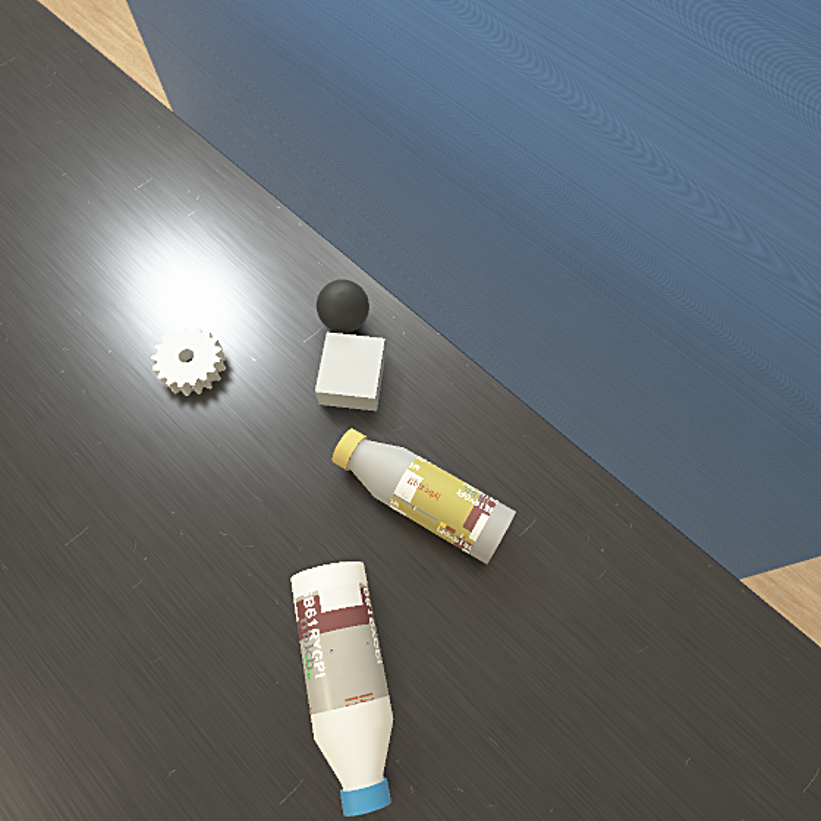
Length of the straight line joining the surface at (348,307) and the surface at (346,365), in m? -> 0.049 meters
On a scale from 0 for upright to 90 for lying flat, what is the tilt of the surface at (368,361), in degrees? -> 90°
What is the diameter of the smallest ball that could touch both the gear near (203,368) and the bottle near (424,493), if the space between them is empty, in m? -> 0.129 meters
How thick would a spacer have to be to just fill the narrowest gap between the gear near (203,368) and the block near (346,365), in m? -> 0.086 meters
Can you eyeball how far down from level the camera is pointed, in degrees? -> 67°
